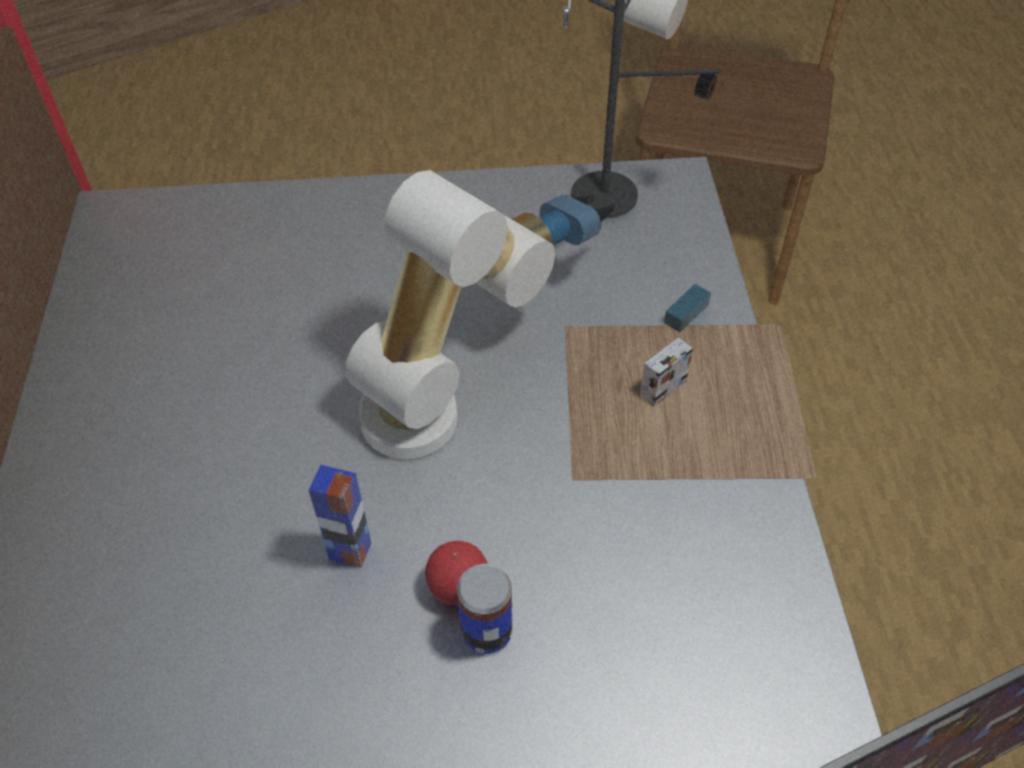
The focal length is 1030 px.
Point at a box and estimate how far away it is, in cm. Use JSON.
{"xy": [340, 515], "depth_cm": 129.0}
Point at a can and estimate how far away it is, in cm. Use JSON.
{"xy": [485, 608], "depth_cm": 121.8}
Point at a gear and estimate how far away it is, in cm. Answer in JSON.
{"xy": [705, 86], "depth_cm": 156.7}
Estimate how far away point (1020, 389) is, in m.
2.520
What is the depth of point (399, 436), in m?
1.484
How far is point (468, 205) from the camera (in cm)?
129.6
